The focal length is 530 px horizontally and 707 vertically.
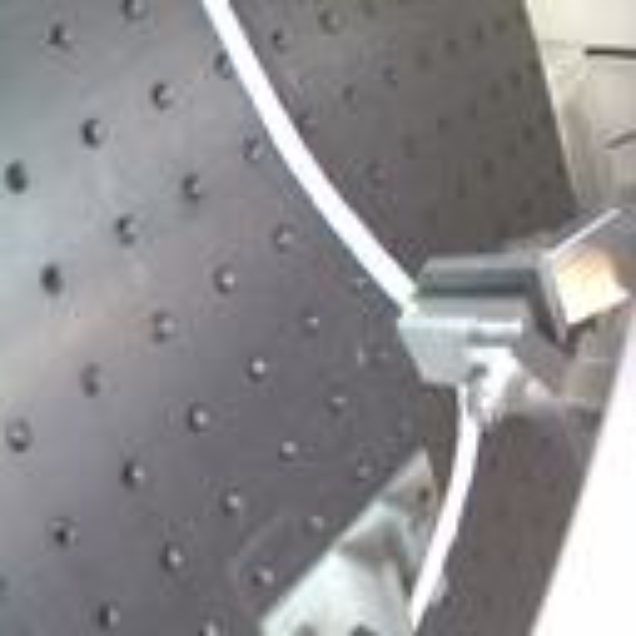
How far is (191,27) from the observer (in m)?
0.157

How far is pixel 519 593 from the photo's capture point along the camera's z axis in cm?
25.8

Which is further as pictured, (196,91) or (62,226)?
(196,91)

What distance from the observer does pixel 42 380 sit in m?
0.132

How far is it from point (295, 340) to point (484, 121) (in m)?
0.134

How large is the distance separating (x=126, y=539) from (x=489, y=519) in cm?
17.2

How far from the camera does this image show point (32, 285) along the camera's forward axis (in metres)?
0.130

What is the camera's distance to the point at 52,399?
13.3 centimetres

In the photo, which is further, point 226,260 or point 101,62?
point 226,260

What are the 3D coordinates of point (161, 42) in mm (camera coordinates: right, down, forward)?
(-48, -65, 151)

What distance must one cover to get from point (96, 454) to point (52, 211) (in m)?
0.053

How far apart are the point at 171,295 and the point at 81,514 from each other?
55 mm

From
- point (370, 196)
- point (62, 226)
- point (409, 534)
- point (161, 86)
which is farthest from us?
point (370, 196)

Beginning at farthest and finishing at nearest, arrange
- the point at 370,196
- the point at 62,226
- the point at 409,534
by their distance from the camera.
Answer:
the point at 370,196 → the point at 409,534 → the point at 62,226

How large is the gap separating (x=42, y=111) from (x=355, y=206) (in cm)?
11.2

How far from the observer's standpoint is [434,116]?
0.724 ft

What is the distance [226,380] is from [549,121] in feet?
0.731

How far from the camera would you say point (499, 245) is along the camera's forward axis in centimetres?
24.7

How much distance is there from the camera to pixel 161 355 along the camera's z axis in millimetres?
152

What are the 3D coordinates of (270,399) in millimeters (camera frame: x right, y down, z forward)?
(-15, 19, 174)

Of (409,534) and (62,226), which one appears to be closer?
(62,226)

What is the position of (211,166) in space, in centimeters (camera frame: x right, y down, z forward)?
(-3.3, -3.7, 16.2)

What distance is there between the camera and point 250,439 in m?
0.169
